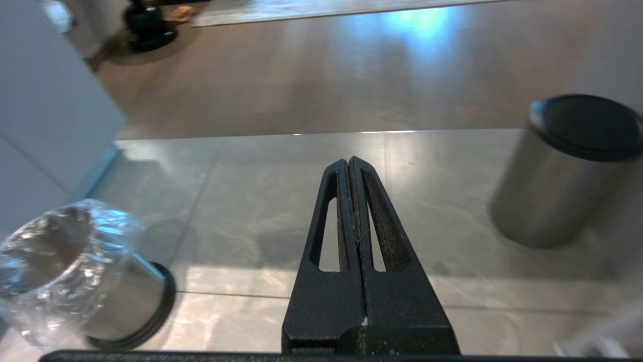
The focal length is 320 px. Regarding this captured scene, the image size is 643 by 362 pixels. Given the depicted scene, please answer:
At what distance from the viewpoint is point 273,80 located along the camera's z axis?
4.603 feet

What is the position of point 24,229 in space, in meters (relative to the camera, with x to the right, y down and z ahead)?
(-0.589, 0.081, 0.630)

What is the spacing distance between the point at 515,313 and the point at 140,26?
211.0cm

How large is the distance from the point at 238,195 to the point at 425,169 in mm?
574

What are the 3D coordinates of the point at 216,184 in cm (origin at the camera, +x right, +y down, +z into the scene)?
(-34.5, -0.9, 103.5)

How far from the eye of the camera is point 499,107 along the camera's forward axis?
3.667 ft

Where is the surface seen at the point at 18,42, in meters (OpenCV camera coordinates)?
(-0.778, -0.370, 0.813)

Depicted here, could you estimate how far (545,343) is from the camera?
2.125 feet

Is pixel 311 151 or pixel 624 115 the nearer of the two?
pixel 624 115

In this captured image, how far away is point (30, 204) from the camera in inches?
33.27

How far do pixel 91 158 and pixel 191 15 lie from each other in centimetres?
140.3

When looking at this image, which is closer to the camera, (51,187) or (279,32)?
(51,187)

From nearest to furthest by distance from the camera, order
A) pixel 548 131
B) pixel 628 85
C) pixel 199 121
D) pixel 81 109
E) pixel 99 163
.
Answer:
pixel 548 131 < pixel 628 85 < pixel 81 109 < pixel 99 163 < pixel 199 121

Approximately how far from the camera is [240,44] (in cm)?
167.0

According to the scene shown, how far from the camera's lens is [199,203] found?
0.990 m

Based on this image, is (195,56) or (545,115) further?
(195,56)

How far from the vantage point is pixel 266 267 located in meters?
0.830

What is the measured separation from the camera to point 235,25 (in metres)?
1.842

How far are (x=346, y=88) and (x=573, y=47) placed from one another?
948mm

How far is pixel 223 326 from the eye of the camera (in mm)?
748

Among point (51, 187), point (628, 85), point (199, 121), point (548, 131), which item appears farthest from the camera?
point (199, 121)

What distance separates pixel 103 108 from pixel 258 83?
0.591 metres

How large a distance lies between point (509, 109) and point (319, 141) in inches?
26.12
